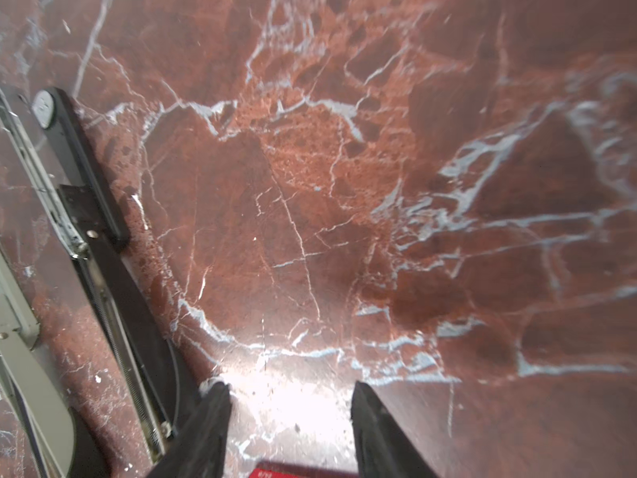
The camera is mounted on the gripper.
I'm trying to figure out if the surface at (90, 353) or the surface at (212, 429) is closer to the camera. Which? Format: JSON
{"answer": "surface at (212, 429)"}
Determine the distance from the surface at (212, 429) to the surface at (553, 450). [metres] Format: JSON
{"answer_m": 0.133}
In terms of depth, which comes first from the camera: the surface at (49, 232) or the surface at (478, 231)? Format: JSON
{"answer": "surface at (478, 231)"}
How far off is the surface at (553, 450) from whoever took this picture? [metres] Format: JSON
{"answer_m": 0.117}
